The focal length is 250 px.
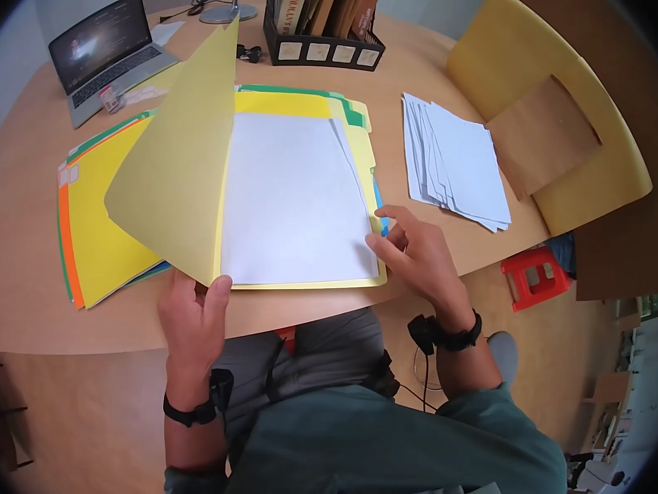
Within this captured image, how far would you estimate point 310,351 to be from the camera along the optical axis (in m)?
0.508

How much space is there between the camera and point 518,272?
4.927ft

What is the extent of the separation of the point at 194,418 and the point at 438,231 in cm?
39.4

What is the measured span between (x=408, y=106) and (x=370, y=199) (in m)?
0.343

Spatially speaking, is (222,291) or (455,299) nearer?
(222,291)

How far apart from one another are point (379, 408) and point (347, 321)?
0.244 m

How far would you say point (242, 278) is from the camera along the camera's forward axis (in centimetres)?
29.4

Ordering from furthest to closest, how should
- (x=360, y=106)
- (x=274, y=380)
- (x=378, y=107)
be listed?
(x=378, y=107), (x=360, y=106), (x=274, y=380)

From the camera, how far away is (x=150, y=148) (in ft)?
0.942

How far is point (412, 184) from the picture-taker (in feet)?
1.484

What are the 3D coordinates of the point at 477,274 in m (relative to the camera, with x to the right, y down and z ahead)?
(1.031, 0.186, 1.525)

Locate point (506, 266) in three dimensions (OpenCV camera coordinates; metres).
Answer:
(1.337, 0.137, 1.551)

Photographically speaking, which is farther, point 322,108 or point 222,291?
point 322,108

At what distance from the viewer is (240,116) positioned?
0.374 meters

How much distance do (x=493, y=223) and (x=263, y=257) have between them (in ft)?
1.597

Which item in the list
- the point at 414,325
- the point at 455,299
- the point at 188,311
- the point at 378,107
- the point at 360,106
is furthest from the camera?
the point at 378,107

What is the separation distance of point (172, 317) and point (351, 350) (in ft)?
1.238

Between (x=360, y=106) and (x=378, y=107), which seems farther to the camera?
(x=378, y=107)

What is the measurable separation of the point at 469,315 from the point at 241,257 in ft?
1.007

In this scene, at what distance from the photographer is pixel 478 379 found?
29.1cm

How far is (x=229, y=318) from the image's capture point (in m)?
0.294

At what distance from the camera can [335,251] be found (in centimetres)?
33.2

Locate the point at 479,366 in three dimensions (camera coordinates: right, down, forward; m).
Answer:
(0.224, 0.174, 0.295)
